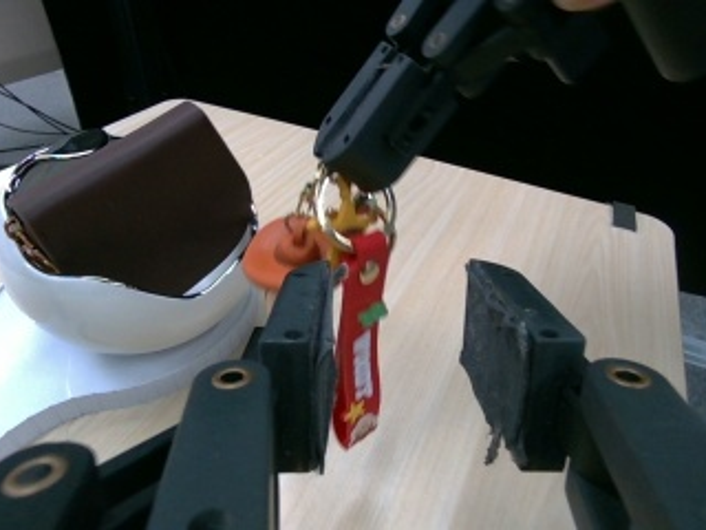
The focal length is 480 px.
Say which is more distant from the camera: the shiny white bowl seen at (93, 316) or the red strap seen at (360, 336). Farther: the shiny white bowl
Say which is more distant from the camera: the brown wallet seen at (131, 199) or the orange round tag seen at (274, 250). Farther: the brown wallet
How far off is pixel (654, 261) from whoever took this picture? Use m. Pixel (654, 261) sits about 0.392 meters away.
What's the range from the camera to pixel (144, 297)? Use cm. Around 22.3 centimeters.
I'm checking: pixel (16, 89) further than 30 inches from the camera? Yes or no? yes
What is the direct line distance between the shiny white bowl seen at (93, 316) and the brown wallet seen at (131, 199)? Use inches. Approximately 2.3 inches.
